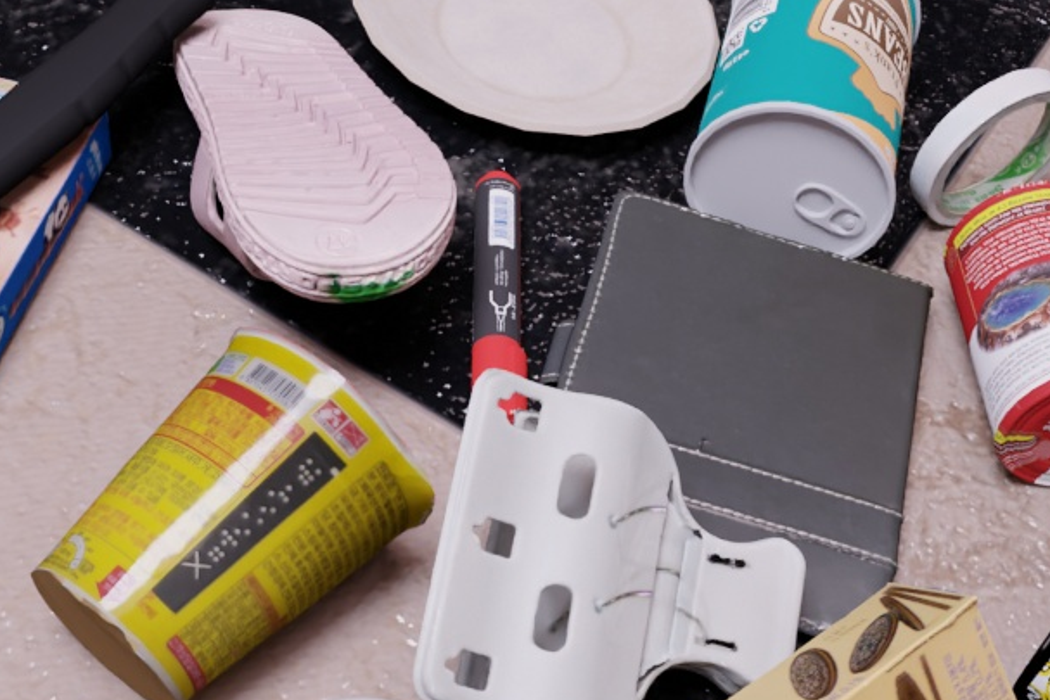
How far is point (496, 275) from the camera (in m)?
0.70
